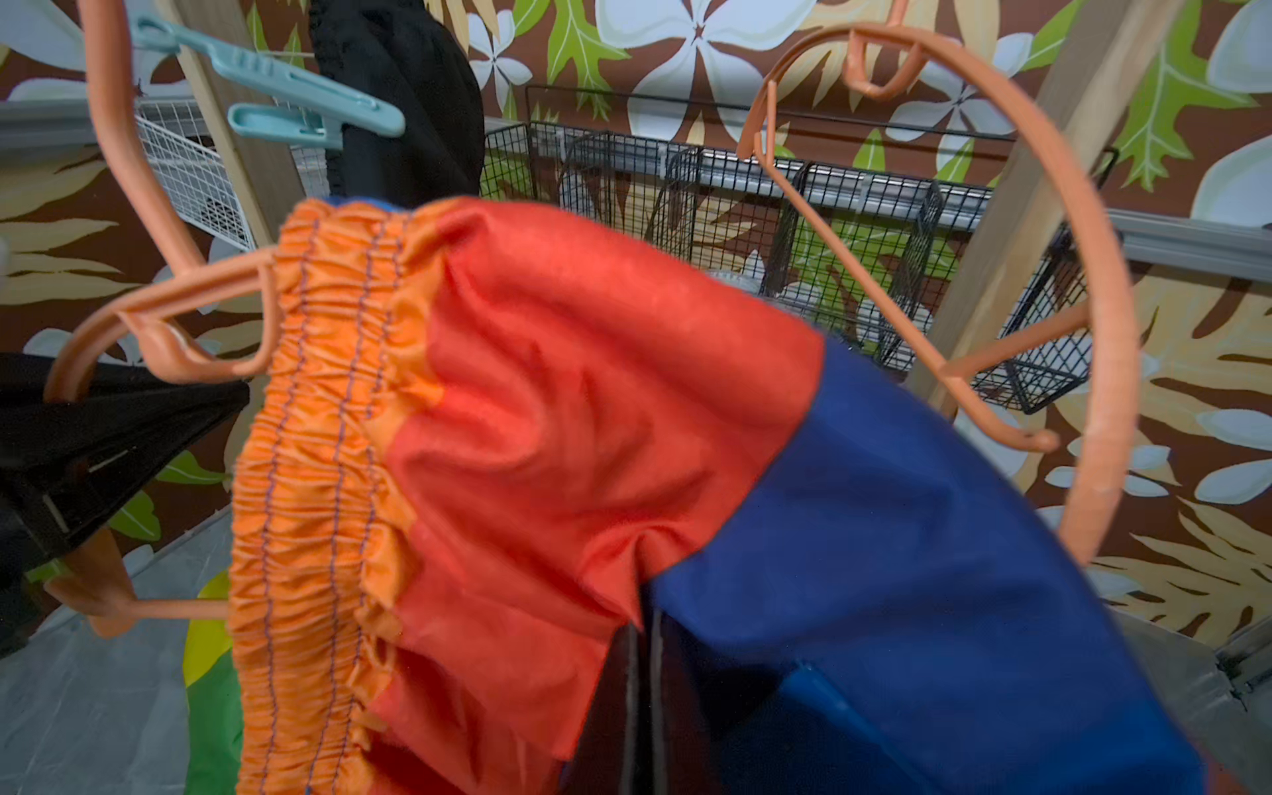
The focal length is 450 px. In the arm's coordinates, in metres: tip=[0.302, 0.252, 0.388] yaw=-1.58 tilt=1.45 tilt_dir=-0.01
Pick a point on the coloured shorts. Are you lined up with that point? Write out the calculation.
Coloured shorts: at (586, 414)
Where the gripper would land, going straight down: (656, 654)
Gap right in the picture ≈ -0.015 m
Gap up in the picture ≈ 0.015 m
Picture right, in the arm's axes = (cos(yaw), sin(yaw)) = (cos(-1.58), sin(-1.58)) = (-0.009, -1.000)
Picture up, in the arm's axes = (-sin(yaw), cos(yaw)) = (1.000, -0.009)
Move = gap right × picture right + gap up × picture up = -0.015 × (-0.009, -1.000) + 0.015 × (1.000, -0.009) = (0.015, 0.015) m
Goal = tip + move = (0.302, 0.252) + (0.015, 0.015) = (0.317, 0.267) m
Distance to move = √(0.015² + 0.015²) = 0.021 m
Lined up (within 0.02 m)? 0.021 ≥ 0.02, so no
